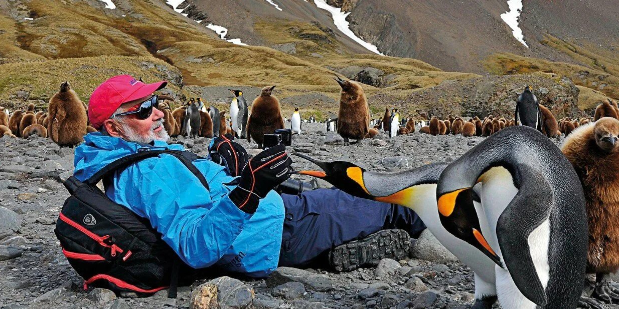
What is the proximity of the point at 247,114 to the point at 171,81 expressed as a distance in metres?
14.2

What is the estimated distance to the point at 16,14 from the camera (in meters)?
81.3

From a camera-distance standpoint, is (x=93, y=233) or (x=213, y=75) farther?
(x=213, y=75)

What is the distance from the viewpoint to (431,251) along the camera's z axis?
3.67 meters

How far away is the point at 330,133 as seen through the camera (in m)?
17.3

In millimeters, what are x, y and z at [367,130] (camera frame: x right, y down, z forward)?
(1418, -582, 13519)

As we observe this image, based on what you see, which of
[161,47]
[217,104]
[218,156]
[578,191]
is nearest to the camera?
[578,191]

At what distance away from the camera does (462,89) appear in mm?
33955

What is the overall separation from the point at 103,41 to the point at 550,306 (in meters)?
73.5

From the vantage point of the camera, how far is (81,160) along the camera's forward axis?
327 centimetres

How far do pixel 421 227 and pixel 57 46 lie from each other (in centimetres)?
7062

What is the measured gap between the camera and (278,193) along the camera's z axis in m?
3.46

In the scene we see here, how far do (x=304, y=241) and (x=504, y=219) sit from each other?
5.69ft

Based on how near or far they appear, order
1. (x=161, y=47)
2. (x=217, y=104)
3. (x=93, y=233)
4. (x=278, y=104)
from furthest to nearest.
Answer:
(x=161, y=47) → (x=217, y=104) → (x=278, y=104) → (x=93, y=233)

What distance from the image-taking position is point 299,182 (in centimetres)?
326

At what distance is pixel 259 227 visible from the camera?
3.22 m

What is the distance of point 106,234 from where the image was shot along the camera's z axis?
295 centimetres

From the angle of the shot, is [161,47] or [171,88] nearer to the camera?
[171,88]

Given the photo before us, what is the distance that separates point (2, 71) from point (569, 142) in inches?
1065

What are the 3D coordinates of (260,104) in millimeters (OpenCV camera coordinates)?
(-1073, -1096, 12306)

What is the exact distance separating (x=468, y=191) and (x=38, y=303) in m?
2.30

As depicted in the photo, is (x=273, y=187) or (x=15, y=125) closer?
(x=273, y=187)

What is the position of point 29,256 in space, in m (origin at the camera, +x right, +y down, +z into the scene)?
(-1.88, 0.69, 3.84)
